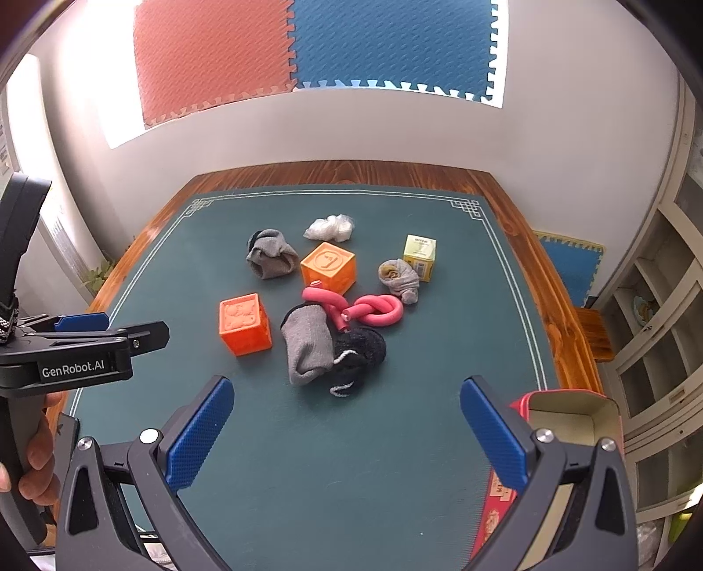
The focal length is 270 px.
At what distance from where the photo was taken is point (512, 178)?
2.263ft

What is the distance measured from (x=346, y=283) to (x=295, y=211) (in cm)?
25.1

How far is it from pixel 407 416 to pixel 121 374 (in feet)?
0.890

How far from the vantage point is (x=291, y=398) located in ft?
0.967

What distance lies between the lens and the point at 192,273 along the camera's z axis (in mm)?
438

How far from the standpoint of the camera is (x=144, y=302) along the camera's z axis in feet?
1.311

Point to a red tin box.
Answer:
(567, 410)

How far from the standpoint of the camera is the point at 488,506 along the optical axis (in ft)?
0.615

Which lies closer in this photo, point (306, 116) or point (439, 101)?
point (439, 101)

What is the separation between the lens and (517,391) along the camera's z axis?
0.279 metres

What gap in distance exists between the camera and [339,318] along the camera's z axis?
1.099 feet

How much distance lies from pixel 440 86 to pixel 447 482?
0.859 meters

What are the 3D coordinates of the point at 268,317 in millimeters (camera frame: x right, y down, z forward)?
(-108, 26, 368)

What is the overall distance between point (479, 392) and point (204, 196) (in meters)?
0.776

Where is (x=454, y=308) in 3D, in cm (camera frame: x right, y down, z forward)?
(15.6, 1.3, 36.7)

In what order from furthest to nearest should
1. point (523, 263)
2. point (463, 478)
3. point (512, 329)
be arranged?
point (523, 263)
point (512, 329)
point (463, 478)

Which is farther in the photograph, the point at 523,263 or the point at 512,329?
the point at 523,263

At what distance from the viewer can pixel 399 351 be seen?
32.9cm
